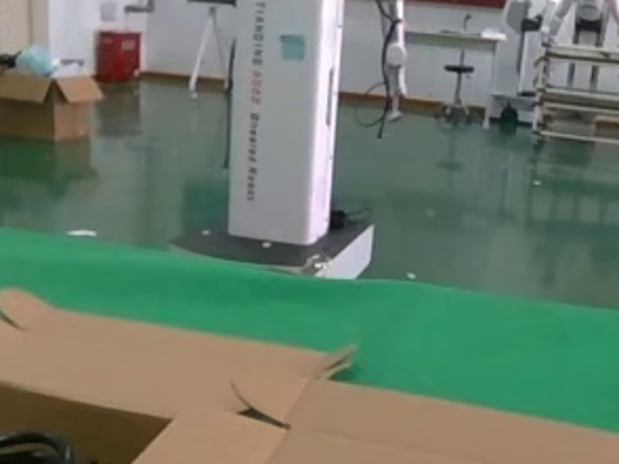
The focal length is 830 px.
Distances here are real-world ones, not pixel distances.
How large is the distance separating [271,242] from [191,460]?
7.338ft

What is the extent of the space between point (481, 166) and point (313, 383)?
4.791m

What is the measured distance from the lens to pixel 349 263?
2726mm

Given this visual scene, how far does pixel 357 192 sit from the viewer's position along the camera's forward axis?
4.449 metres

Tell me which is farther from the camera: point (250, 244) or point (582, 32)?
point (582, 32)

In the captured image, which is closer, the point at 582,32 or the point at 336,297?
the point at 336,297

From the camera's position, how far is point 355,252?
2.764 m

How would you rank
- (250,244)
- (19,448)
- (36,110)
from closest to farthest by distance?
1. (19,448)
2. (250,244)
3. (36,110)

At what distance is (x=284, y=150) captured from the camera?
8.367ft

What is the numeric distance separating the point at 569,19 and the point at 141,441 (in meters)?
5.948

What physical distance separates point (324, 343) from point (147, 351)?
147mm

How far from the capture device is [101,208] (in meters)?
4.015

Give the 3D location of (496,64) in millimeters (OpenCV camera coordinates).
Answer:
(1458, -1305, 6325)

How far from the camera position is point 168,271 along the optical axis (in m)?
0.842

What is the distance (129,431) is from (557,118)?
19.442 feet

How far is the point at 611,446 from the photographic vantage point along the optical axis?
0.484m

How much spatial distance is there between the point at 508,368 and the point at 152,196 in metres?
3.723

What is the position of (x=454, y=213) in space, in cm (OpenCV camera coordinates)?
(74.8, -9.6, 418.5)

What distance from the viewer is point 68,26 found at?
6680 mm

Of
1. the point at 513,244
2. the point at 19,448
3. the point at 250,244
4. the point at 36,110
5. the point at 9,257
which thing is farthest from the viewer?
the point at 36,110

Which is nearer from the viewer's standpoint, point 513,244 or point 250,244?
point 250,244

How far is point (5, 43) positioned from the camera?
20.281 feet

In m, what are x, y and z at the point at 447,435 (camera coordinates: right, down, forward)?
(0.083, 0.122, 0.484)
